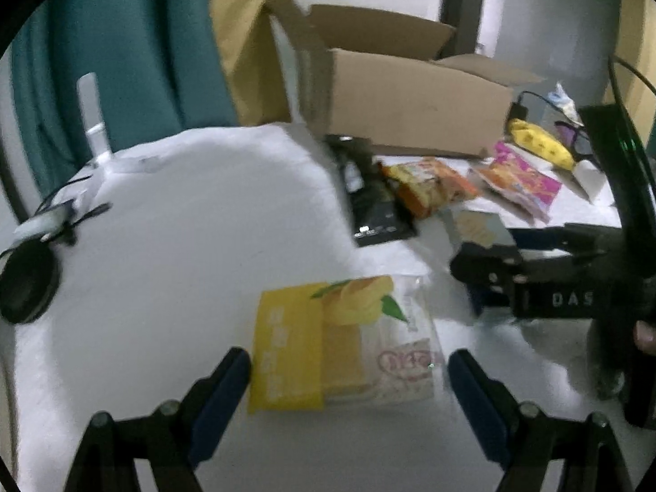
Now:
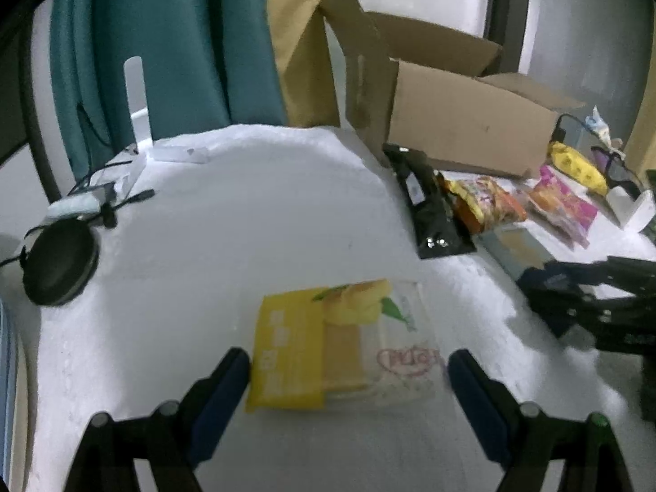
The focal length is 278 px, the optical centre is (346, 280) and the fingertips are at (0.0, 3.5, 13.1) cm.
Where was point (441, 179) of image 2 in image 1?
[380, 164]
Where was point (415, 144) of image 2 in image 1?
[360, 131]
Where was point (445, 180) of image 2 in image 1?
[385, 165]
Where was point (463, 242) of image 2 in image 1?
[405, 227]
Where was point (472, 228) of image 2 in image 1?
[416, 211]
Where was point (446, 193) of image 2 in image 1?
[386, 178]
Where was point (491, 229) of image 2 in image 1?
[439, 211]
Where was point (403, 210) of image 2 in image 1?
[343, 200]
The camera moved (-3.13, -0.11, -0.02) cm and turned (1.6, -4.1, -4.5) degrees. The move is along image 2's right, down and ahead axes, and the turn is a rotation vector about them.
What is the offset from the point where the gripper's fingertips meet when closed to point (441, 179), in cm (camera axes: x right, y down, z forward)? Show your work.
Same point in image 1: (380, 164)
Lens distortion: too large to triangulate
Depth ~ 22.7 cm
Right of the camera ~ 8.4 cm
Down from the camera ~ -9.0 cm
From the fingertips = (right, down, depth) - fingertips = (8.4, -9.0, 22.7) - (0.0, 3.5, 13.1) = (8.4, -12.5, 9.6) cm
Between the fingers? no
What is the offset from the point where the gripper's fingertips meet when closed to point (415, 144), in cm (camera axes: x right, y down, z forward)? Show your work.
Same point in image 1: (360, 131)
Lens distortion: too large to triangulate
Depth ~ 28.1 cm
Right of the camera ~ 7.8 cm
Down from the camera ~ -15.4 cm
From the fingertips = (right, down, depth) - fingertips = (7.8, -15.4, 28.1) - (0.0, 3.5, 13.1) = (7.8, -18.9, 15.0) cm
Between the fingers? no
